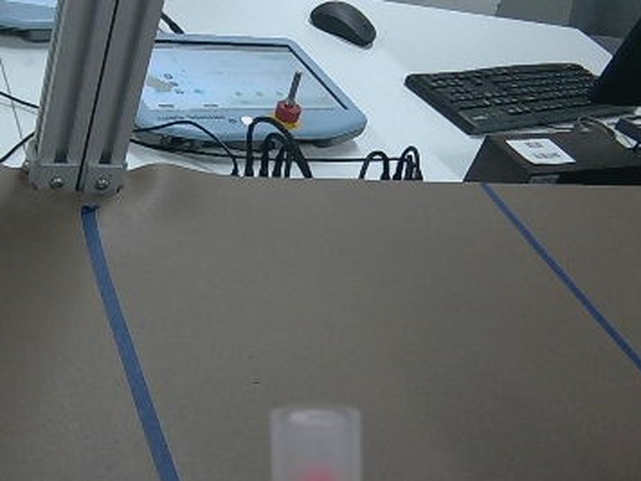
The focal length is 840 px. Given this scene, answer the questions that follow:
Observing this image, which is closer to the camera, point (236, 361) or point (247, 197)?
point (236, 361)

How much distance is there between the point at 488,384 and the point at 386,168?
0.346 meters

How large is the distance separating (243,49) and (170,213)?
50.4cm

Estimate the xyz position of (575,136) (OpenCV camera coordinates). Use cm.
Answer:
(32.4, -13.4, 108.9)

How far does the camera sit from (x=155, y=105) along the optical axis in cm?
88.3

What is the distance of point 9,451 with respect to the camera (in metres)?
0.418

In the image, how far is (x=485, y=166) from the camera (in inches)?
39.91

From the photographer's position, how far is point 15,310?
1.606 feet

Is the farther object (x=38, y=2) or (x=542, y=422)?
(x=38, y=2)

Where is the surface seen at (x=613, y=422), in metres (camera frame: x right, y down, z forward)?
(0.202, 0.126, 0.601)

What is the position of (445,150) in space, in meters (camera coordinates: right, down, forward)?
(0.161, -0.117, 1.092)

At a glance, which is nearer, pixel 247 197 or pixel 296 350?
pixel 296 350

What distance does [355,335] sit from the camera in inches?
22.78

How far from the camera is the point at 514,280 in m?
0.701

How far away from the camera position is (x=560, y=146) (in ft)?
3.438

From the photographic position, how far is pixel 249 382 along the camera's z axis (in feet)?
1.676

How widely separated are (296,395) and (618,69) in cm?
65.0

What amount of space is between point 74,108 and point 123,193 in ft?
0.274

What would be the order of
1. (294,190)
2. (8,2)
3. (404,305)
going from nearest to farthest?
(404,305)
(294,190)
(8,2)

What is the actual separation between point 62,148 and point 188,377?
18.8 cm

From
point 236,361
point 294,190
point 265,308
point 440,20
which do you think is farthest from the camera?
point 440,20

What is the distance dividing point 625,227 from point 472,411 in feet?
1.206

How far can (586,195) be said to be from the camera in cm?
87.0
